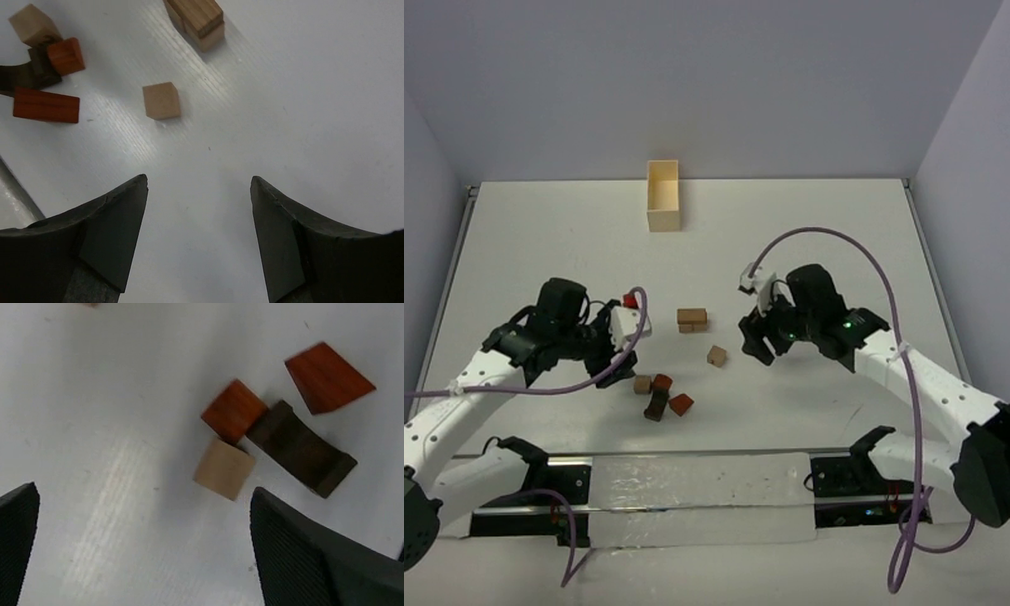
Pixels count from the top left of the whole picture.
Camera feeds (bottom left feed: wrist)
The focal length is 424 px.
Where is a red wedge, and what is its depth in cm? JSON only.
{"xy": [326, 380], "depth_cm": 25.5}
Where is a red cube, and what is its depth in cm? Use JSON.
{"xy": [233, 411], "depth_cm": 26.9}
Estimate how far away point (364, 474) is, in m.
0.28
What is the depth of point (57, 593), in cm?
30.1
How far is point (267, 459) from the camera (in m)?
0.28
